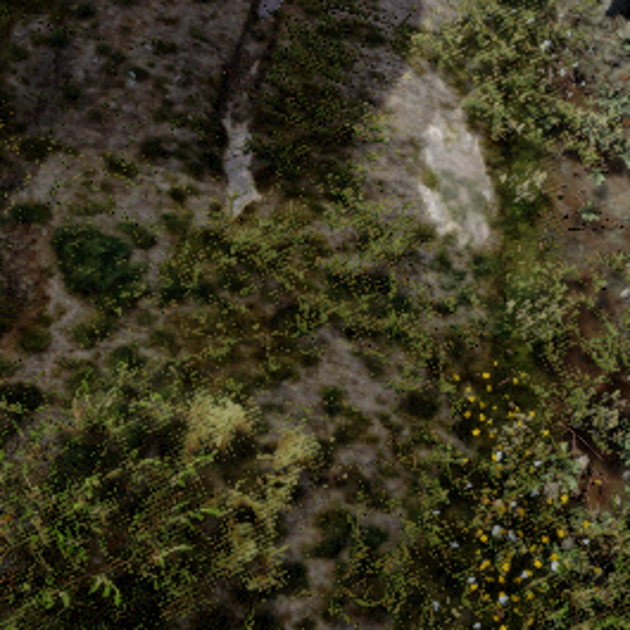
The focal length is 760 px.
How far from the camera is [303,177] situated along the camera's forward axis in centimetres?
583

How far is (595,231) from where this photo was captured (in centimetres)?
623

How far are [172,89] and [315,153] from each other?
117 cm

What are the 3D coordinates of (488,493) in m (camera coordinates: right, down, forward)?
(1.20, 1.19, 5.17)

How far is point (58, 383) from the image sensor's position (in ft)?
16.4

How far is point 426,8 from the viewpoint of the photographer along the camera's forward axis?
6714 mm

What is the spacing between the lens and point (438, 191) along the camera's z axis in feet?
19.6

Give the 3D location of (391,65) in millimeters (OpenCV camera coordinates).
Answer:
(670, -2174, 6390)

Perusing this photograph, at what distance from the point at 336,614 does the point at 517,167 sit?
3735mm

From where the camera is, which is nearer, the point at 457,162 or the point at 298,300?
the point at 298,300

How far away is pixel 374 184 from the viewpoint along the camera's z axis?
5.90m

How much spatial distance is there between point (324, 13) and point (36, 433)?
13.4 feet

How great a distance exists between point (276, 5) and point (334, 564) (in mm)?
4477

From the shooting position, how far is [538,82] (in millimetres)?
6751

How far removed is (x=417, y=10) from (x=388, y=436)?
392cm

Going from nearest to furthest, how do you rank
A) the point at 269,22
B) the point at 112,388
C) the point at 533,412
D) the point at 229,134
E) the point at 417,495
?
the point at 112,388 → the point at 417,495 → the point at 533,412 → the point at 229,134 → the point at 269,22

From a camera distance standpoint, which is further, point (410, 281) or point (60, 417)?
point (410, 281)

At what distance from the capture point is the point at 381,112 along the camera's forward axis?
6.17m

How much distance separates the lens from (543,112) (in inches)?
260

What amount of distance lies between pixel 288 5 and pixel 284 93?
966mm

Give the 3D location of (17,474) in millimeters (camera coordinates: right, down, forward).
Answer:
(-1569, 836, 4723)

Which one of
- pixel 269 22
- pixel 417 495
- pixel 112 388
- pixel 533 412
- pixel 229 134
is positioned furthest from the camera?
pixel 269 22

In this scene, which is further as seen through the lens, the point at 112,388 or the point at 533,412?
the point at 533,412
